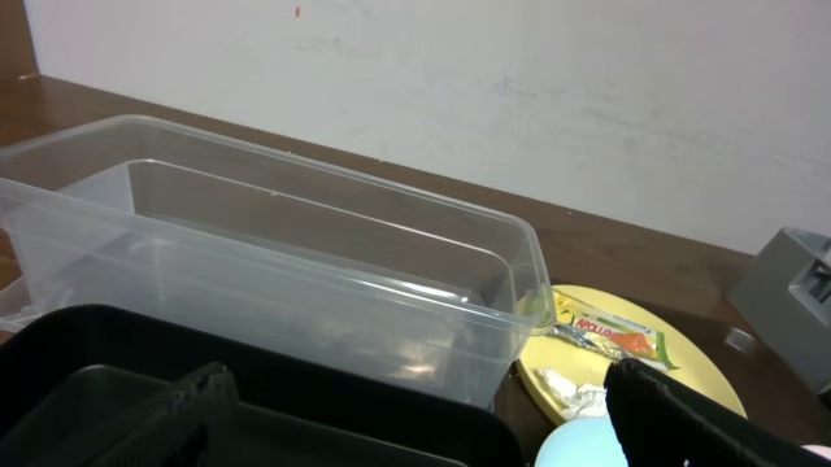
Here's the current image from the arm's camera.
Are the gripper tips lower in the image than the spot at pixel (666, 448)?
no

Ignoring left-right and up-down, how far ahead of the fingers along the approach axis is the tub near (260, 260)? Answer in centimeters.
12.2

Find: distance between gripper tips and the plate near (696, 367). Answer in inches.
14.5

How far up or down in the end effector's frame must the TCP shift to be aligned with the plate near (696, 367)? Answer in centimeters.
down: 19.0

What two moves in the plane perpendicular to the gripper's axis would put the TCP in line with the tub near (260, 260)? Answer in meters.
left: 0.083 / down: 0.037

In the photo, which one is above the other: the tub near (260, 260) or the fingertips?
the tub near (260, 260)

